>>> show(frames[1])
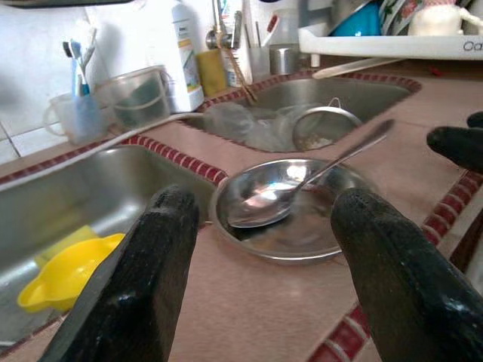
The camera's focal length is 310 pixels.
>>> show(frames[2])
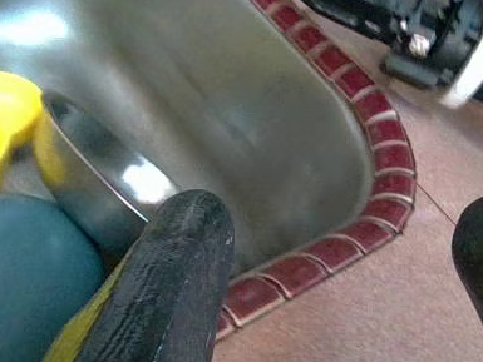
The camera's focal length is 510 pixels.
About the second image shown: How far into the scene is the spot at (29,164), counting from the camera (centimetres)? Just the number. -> 33.0
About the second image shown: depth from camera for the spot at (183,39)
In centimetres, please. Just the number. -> 34.3
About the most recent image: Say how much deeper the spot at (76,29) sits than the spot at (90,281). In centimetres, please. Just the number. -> 16.6
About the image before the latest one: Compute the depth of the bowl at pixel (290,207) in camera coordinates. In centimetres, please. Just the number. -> 29.4
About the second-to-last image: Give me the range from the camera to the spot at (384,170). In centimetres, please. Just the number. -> 33.4
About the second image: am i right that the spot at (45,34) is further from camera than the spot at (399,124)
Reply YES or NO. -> YES
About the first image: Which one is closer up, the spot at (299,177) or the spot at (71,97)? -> spot at (299,177)
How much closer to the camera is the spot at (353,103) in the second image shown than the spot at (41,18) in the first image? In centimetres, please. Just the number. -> 21.8
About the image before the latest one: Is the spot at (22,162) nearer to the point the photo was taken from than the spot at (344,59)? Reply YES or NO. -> YES
